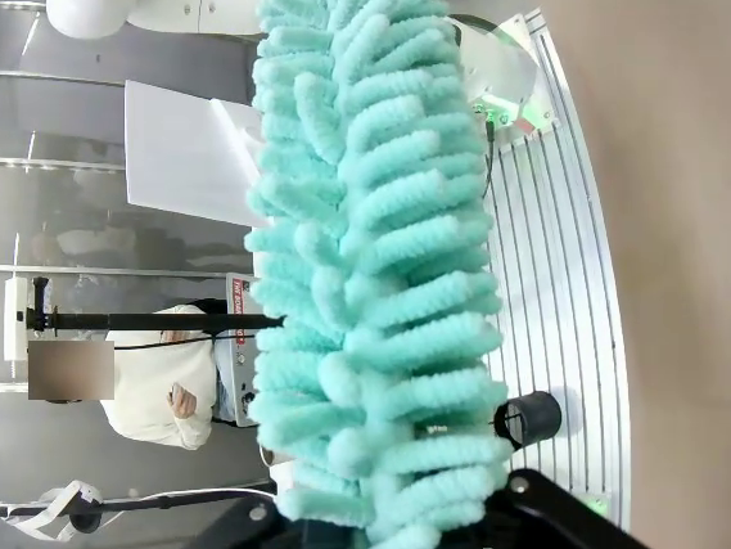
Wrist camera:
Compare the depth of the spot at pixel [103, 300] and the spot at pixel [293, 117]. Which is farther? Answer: spot at pixel [103, 300]
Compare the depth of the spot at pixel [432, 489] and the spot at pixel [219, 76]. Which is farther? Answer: spot at pixel [219, 76]
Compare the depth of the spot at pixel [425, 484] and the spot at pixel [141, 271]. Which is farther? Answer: spot at pixel [141, 271]
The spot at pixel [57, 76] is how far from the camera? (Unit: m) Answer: 2.32
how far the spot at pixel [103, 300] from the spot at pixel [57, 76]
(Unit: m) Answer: 1.53
